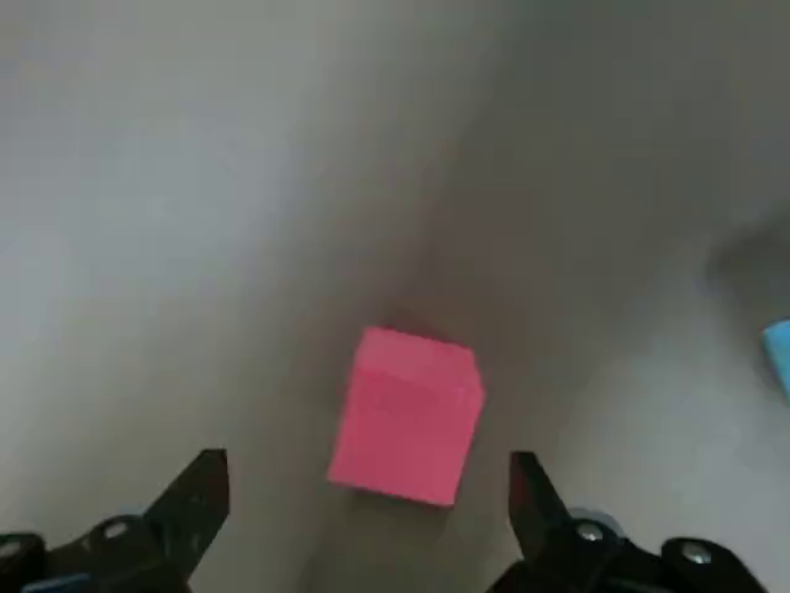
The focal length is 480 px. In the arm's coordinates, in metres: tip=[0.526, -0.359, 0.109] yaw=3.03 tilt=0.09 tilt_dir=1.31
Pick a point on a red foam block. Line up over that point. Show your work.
Red foam block: at (415, 395)
Going straight down, the gripper lands at: (381, 396)
Gap right in the image ≈ 0.014 m
Gap up in the image ≈ 0.001 m
Image right, in the arm's axes = (cos(yaw), sin(yaw)) = (cos(3.03), sin(3.03)) = (-0.994, 0.111)
Image up, in the arm's axes = (-sin(yaw), cos(yaw)) = (-0.111, -0.994)
Move = gap right · image right + gap up · image up = 0.014 · (-0.994, 0.111) + 0.001 · (-0.111, -0.994) = (-0.014, 0.001) m
Goal = tip + move = (0.526, -0.359) + (-0.014, 0.001) = (0.512, -0.358) m
Distance to move = √((-0.014)² + 0.001²) = 0.014 m
Lined up to begin with (within 0.02 m)? 0.014 < 0.02, so yes
